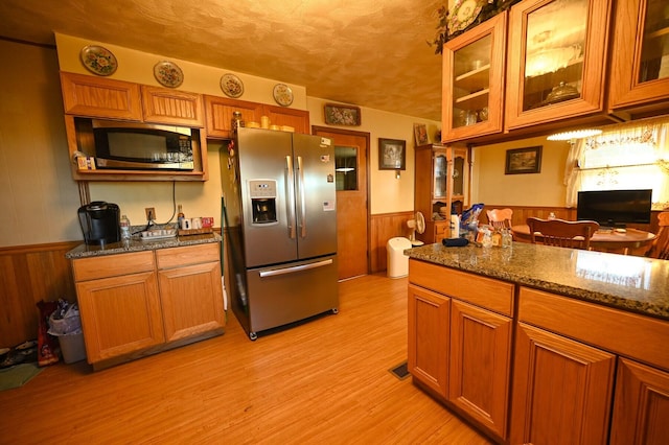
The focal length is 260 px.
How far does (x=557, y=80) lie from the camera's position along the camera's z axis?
1.30 m

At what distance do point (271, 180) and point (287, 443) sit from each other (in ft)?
5.97

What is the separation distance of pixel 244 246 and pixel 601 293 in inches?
86.3

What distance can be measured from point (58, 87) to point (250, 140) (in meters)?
1.71

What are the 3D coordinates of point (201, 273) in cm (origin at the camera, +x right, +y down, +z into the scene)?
(-115, 44, 221)

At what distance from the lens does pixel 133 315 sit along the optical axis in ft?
6.52

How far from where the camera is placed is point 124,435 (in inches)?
56.0

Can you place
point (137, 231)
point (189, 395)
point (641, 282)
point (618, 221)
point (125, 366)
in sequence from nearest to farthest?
point (641, 282)
point (189, 395)
point (125, 366)
point (137, 231)
point (618, 221)

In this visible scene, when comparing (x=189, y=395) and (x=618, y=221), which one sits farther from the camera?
(x=618, y=221)

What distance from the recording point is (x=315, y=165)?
2.47 m

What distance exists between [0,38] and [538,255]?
4.14 m

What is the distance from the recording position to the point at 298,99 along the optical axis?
9.74ft

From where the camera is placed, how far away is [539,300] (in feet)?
3.46

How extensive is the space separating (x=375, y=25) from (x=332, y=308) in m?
2.57

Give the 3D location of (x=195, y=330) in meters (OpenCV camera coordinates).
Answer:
(-1.20, 0.94, 2.22)

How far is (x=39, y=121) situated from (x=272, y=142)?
194 cm

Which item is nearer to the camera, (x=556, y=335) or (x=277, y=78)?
(x=556, y=335)

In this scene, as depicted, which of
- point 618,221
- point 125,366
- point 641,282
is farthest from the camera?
point 618,221

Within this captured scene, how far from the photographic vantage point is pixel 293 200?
7.79ft

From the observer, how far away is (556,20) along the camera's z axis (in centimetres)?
124

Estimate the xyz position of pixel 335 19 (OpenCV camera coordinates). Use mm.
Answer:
(4, -1479, 1861)

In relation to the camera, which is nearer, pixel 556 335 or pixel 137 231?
pixel 556 335

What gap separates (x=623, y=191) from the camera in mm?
3123
